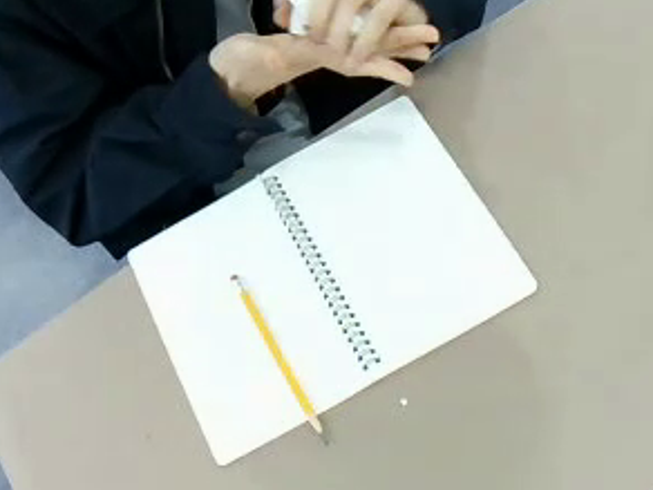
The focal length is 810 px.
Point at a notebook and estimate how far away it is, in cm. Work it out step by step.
Position in the image: (365, 245)
Edges: (172, 361), (473, 189)
Size in the image = √((473 − 172)² + (361 − 189)²) = 347 px
Real size ≈ 27.9 cm
Distance = focal length × real size / size in the image = 810 × 27.9 / 347 = 65.1 cm
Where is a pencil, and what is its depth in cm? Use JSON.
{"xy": [311, 417], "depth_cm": 59.9}
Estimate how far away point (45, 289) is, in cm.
174.9
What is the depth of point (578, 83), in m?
0.66
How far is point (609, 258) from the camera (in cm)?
60.2
